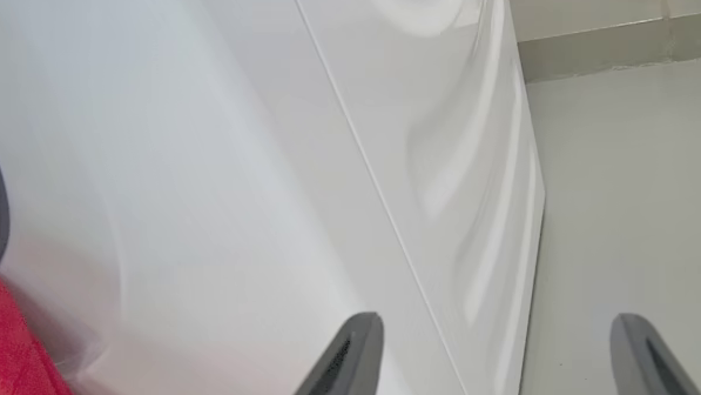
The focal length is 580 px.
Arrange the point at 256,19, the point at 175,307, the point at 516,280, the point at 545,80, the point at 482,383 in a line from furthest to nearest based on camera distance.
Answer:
the point at 545,80
the point at 516,280
the point at 482,383
the point at 175,307
the point at 256,19

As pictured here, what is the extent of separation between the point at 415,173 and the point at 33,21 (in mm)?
179

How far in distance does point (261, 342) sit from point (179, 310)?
0.04 metres

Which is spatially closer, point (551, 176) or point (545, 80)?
point (551, 176)

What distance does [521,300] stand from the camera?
53.8 cm

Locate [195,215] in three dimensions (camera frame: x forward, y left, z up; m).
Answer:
(0.248, 0.060, -0.008)

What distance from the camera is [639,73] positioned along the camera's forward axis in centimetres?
88.2

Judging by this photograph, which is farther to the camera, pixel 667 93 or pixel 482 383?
pixel 667 93

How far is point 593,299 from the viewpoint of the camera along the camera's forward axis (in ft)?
1.86

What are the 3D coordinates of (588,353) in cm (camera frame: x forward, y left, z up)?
(51.7, -22.9, -15.1)

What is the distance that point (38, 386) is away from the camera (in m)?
0.36

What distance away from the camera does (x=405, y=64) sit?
0.32 meters

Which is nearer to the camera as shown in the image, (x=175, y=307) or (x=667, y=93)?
(x=175, y=307)

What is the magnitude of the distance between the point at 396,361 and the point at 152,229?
0.12 meters

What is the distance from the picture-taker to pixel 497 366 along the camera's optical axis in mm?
443

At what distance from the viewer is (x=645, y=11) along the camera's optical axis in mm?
864

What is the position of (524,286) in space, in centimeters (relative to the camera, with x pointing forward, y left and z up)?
(55.1, -17.3, -8.9)

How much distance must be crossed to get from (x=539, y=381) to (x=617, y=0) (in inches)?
27.48

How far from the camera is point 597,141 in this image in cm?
78.3

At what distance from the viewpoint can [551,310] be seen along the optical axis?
1.891 ft

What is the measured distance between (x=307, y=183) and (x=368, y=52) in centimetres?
8.6

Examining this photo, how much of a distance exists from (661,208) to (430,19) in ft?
1.42

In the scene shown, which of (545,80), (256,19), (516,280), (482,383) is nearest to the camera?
(256,19)
